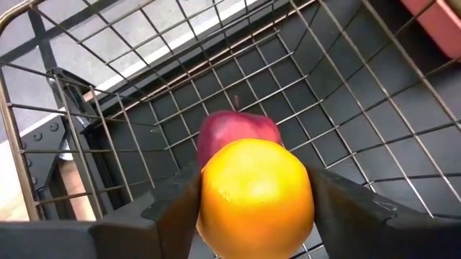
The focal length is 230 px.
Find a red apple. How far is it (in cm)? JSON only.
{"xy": [238, 132], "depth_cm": 16.2}
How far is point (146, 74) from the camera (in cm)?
23.4
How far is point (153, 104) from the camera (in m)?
0.250
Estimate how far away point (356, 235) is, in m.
0.067
